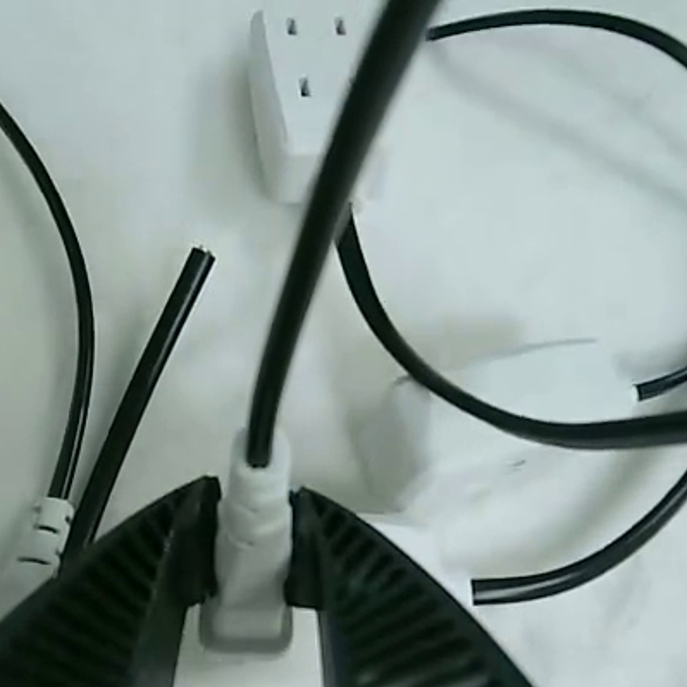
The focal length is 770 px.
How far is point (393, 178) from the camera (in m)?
0.202
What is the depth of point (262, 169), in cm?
19.8
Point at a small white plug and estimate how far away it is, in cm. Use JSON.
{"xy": [248, 618], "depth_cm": 13.1}
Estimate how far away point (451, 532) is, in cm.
16.9
